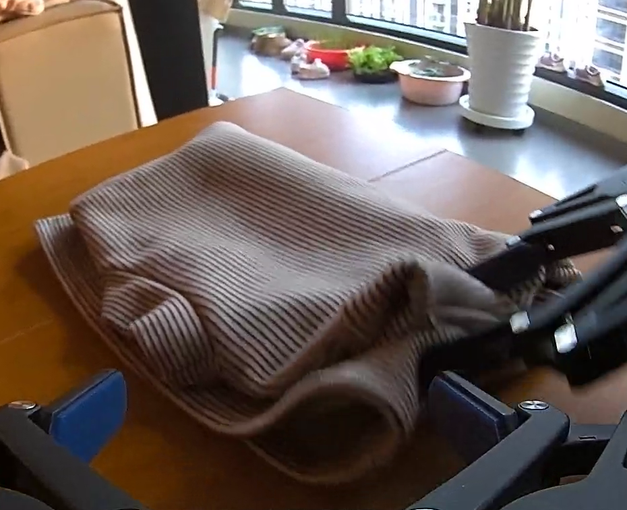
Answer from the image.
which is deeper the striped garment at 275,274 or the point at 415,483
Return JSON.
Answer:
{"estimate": "striped garment at 275,274"}
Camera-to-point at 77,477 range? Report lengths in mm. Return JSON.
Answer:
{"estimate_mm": 67}
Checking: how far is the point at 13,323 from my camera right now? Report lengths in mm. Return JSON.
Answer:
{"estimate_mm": 278}
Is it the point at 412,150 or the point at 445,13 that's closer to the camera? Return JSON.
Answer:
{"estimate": "point at 412,150"}
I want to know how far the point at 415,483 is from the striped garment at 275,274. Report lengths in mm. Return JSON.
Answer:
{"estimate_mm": 122}
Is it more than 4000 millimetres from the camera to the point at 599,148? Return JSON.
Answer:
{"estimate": false}
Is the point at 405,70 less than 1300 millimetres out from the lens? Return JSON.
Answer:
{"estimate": false}
